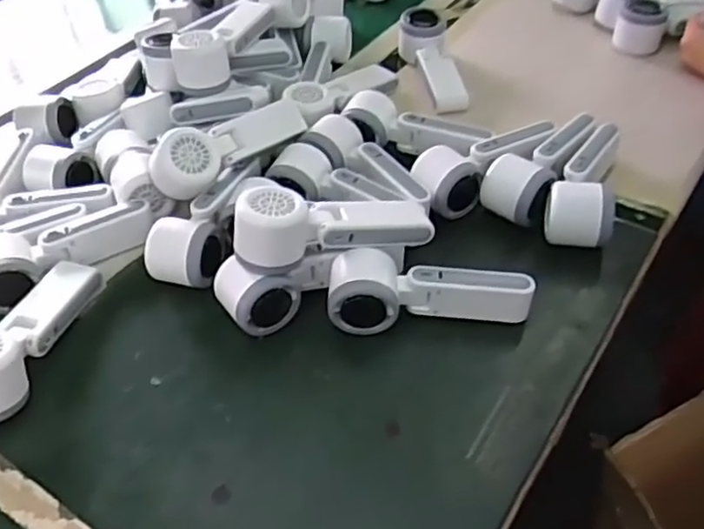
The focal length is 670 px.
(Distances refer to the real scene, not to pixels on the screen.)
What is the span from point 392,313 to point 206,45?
0.376 meters

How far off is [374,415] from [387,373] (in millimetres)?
42

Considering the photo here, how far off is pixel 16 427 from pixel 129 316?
125 millimetres

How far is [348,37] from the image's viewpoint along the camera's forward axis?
0.866 meters

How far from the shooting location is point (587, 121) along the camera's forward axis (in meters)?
0.696

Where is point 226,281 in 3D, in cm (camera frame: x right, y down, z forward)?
(-10.5, 1.4, 55.9)

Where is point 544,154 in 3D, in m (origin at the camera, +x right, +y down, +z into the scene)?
(0.188, -0.107, 0.654)

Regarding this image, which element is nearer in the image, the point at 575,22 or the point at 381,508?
the point at 381,508

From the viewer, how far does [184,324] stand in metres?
0.587

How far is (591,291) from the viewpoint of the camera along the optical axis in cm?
59.7

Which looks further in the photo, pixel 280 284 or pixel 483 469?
pixel 280 284

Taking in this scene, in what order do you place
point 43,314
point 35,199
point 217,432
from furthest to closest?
1. point 35,199
2. point 43,314
3. point 217,432

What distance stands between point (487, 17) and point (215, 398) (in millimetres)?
661

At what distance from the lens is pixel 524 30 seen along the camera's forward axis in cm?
90.3

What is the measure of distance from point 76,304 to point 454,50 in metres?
0.571

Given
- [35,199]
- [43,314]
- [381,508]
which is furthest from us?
[35,199]

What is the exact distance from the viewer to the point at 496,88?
819 mm

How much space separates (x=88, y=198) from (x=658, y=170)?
58.9 cm

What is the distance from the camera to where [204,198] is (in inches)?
24.94

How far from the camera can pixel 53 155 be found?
69.4cm

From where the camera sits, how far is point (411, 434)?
501 millimetres

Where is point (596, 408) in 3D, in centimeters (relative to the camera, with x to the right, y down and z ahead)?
(56.0, 32.9, 153.4)
